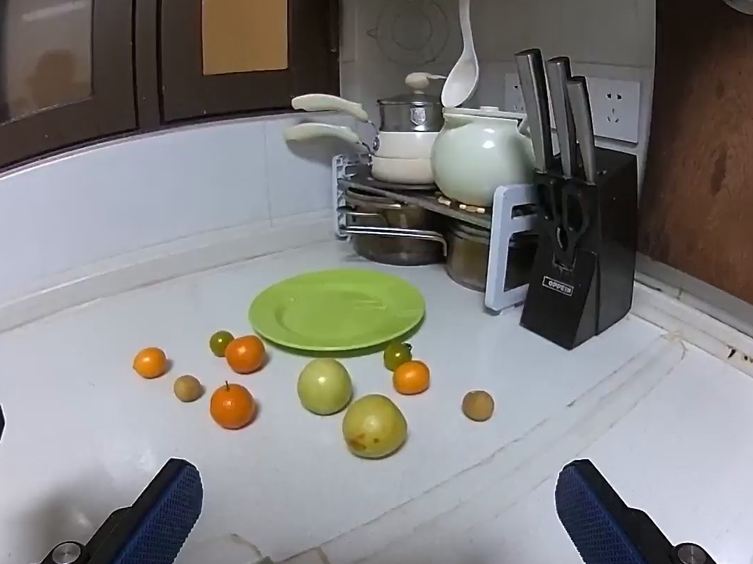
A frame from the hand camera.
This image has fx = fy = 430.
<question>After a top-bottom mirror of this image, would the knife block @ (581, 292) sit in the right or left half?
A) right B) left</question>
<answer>A</answer>
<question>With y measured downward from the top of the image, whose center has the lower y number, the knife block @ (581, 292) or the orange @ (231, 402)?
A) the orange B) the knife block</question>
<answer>B</answer>
